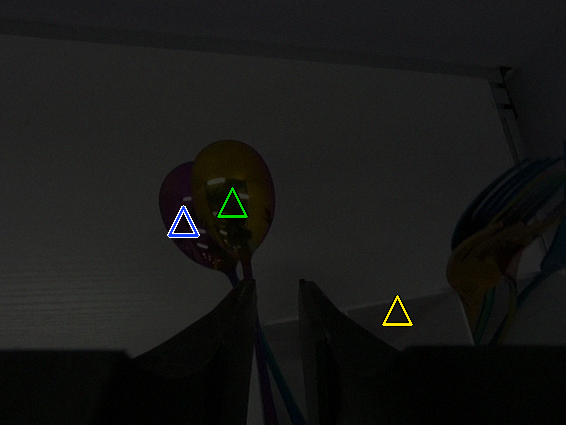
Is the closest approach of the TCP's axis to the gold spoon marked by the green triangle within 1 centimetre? no
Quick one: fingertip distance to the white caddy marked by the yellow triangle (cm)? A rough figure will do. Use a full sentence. The distance from the fingertips to the white caddy marked by the yellow triangle is 9 centimetres.
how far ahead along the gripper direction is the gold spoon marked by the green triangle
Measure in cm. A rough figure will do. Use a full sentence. Depth-wise, along the approach, the gold spoon marked by the green triangle lies in front of the fingers by 4 centimetres.
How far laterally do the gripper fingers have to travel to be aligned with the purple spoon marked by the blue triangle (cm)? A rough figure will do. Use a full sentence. The off-center distance of the purple spoon marked by the blue triangle from the gripper centerline is 4 centimetres left.
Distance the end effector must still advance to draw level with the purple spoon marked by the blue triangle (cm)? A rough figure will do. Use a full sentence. In the gripper's forward direction, the gap from the tips to the purple spoon marked by the blue triangle measures 4 centimetres.
